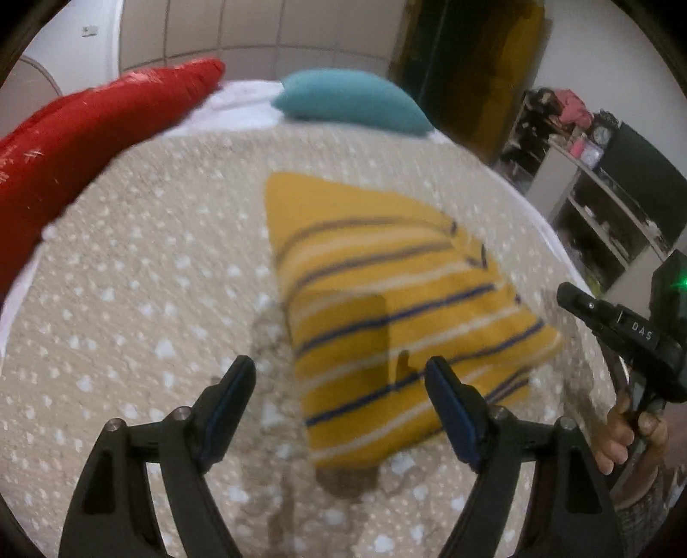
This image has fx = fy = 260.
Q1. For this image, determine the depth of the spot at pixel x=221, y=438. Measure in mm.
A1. 68

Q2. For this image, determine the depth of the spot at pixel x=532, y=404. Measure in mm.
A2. 193

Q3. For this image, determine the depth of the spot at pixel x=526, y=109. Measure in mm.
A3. 1365

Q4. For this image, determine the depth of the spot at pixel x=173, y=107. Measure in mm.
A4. 464

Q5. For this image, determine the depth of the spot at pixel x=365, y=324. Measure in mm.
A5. 165

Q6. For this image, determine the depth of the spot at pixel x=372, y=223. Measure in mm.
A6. 217

